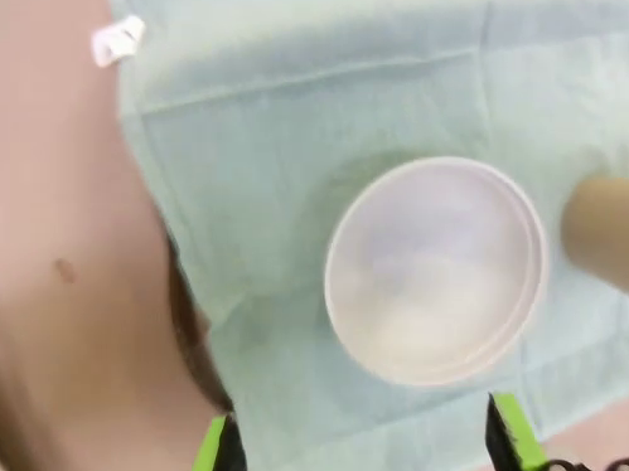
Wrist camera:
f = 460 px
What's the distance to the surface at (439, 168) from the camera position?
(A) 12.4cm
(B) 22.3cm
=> (B) 22.3cm
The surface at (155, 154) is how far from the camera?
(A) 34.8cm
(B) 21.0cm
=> (B) 21.0cm
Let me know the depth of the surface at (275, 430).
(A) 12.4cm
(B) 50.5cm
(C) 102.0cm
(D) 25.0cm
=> (D) 25.0cm
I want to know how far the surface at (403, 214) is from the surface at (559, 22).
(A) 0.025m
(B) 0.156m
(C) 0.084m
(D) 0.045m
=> (B) 0.156m
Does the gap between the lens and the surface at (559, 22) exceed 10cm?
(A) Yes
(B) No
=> (A) Yes
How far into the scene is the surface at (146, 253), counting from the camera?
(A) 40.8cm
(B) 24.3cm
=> (B) 24.3cm
